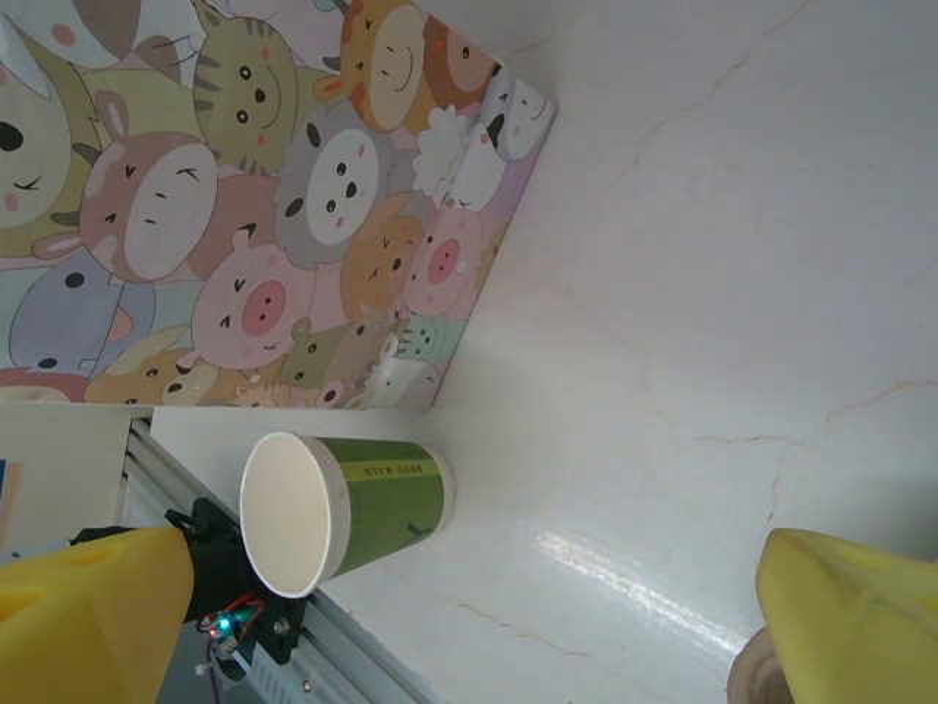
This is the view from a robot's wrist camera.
Tell me how far the end effector's fingertips are from the cartoon-printed paper gift bag at (255, 211). Report lengths in m. Tell me briefly.
0.188 m.
Is the lidless green cup at (330, 505) less than 0.092 m away from the gripper tips or not? Yes or no?
No
